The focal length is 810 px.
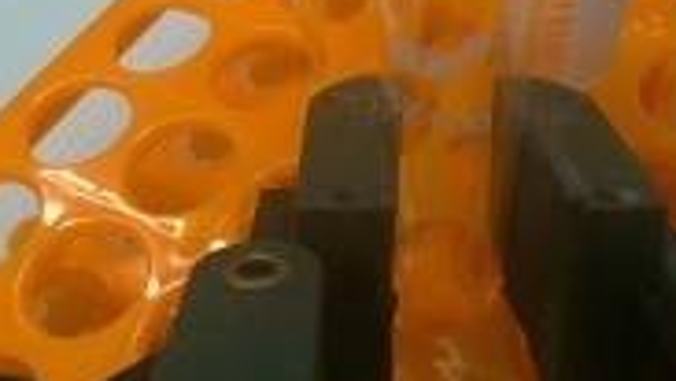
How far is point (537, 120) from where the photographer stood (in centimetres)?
8.7

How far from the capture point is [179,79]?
13.9 cm

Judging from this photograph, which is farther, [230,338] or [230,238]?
[230,238]

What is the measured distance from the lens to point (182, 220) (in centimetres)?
12.0

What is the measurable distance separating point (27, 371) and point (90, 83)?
54 mm

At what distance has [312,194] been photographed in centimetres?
7.8

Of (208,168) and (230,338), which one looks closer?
(230,338)

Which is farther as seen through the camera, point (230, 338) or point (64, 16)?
point (64, 16)

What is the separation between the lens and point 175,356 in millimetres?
64

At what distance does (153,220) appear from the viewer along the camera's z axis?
12.1 centimetres

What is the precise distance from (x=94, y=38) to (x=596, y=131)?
99 millimetres

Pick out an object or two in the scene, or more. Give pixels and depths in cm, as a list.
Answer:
- orange rack (64, 268): 12.0 cm

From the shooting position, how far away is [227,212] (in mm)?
120

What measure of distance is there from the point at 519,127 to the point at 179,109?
6.8cm

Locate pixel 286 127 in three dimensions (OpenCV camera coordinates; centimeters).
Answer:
(-0.8, -1.0, 12.8)

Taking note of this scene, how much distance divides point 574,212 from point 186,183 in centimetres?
7.0

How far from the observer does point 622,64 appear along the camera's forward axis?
12.3cm

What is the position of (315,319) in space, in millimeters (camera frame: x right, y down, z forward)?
(-2, 11, 68)
